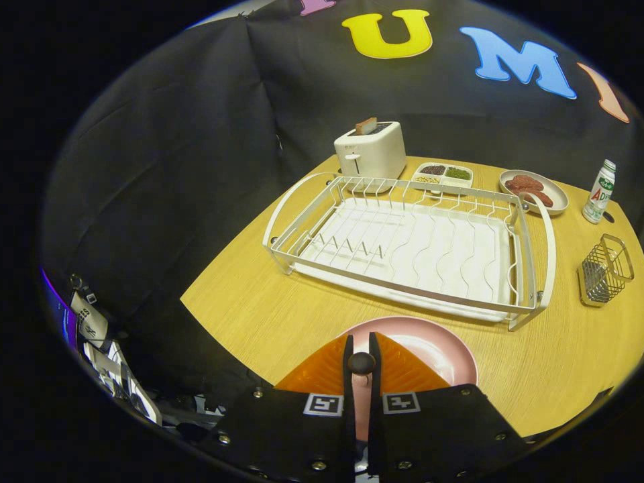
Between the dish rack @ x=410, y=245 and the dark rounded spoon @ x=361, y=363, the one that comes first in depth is the dark rounded spoon.
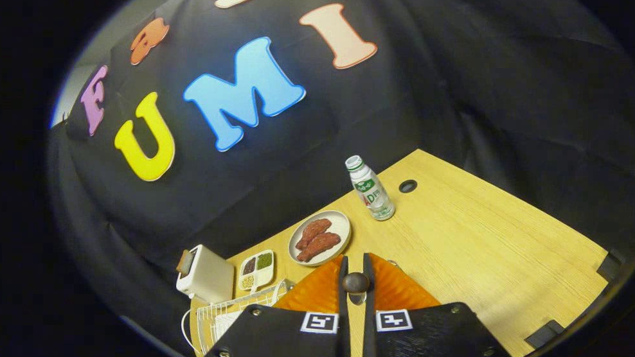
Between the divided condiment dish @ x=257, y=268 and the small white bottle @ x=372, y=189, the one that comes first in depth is the small white bottle.
